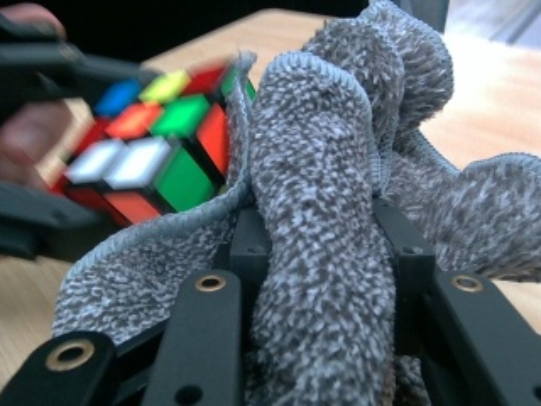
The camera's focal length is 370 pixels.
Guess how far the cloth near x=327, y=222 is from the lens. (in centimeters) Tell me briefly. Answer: The distance from the camera to the cloth near x=327, y=222 is 7.3 cm.
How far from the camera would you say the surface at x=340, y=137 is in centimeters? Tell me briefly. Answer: The camera is separated from the surface at x=340, y=137 by 8.5 cm.
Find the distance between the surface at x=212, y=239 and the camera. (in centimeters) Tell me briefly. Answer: In camera coordinates, the surface at x=212, y=239 has a depth of 9.2 cm.
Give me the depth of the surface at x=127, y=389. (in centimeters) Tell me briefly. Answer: Along the camera's viewing axis, the surface at x=127, y=389 is 6.2 cm out.
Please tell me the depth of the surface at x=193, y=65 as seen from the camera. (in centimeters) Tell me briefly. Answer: Along the camera's viewing axis, the surface at x=193, y=65 is 50.4 cm out.
